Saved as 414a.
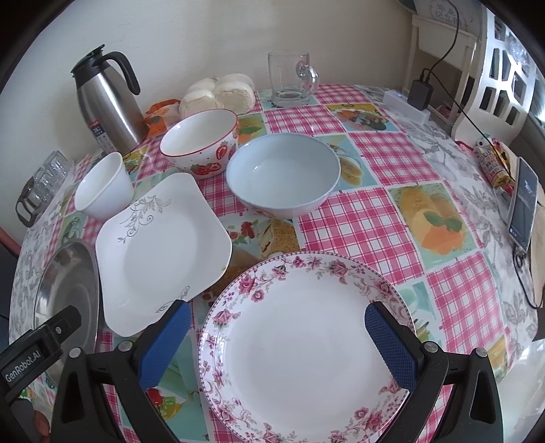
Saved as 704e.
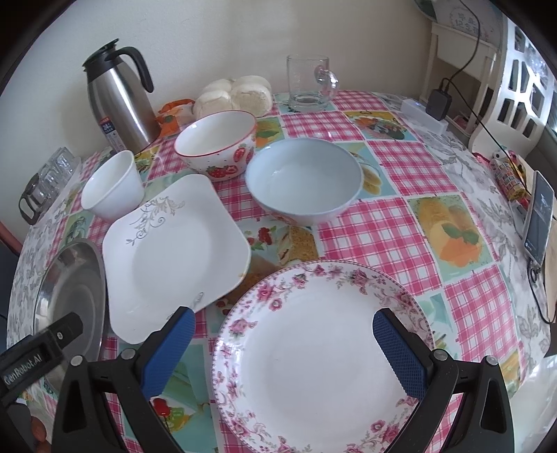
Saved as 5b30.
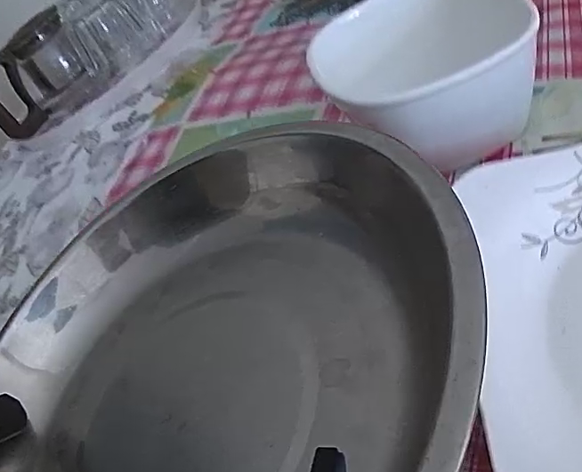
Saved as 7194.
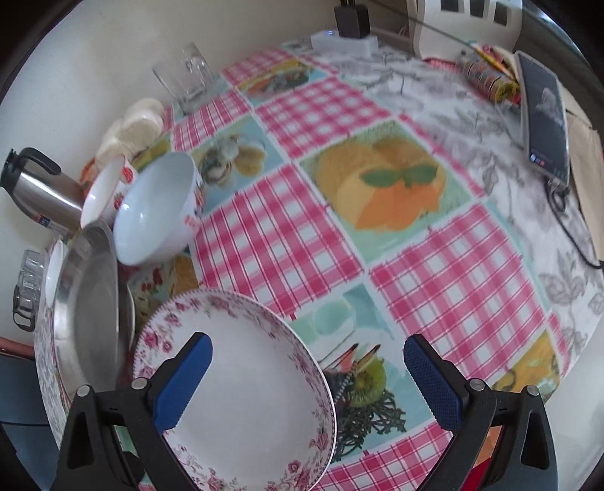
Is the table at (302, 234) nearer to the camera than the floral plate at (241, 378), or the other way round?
That's the floral plate.

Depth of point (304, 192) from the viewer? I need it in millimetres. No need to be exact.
192 mm or so.

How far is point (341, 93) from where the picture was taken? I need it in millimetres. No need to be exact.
224 mm from the camera.

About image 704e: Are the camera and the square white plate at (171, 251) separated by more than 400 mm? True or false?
false

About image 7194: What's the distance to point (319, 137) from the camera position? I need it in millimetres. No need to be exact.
The depth is 208 mm.

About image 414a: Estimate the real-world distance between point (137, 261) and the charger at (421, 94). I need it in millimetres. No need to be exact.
Somewhere around 582 mm.

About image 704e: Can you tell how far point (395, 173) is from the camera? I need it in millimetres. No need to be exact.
That's 264 mm.

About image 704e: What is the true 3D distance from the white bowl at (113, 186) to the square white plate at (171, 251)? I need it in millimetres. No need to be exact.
The distance is about 127 mm.

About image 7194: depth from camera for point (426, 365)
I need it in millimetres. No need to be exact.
Roughly 81 mm from the viewpoint.

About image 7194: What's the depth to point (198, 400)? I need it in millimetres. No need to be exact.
157 mm or so.

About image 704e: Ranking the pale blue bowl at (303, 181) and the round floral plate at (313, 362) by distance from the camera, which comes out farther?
Looks like the pale blue bowl.

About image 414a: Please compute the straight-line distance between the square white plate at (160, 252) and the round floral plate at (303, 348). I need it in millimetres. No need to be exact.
The distance is about 186 mm.

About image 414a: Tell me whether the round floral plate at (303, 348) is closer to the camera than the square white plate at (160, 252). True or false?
true

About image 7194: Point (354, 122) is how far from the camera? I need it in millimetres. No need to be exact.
It's about 205 mm away.

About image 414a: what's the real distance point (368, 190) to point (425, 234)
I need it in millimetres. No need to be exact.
Just about 93 mm.

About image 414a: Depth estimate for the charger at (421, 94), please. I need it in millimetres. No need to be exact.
Its depth is about 278 mm.

